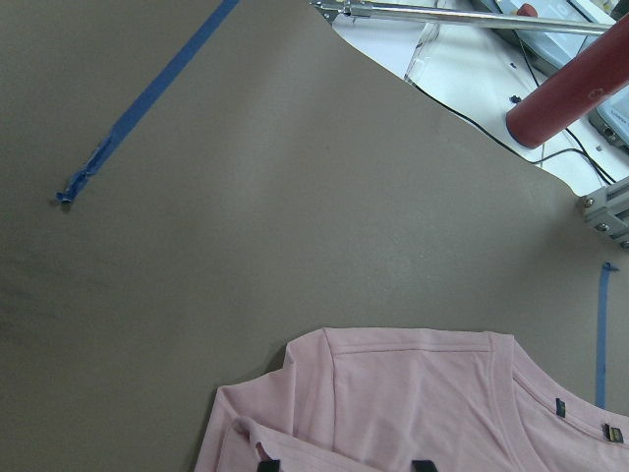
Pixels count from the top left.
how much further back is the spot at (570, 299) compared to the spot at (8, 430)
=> 18.1 centimetres
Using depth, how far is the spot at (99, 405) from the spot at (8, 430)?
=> 3.8 centimetres
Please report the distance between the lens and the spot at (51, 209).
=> 24.8 centimetres
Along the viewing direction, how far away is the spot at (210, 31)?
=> 34.4 centimetres
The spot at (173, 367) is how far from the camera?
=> 24.1 centimetres
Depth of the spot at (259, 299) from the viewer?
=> 27.5 centimetres
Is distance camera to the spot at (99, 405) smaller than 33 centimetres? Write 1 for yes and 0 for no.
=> 1
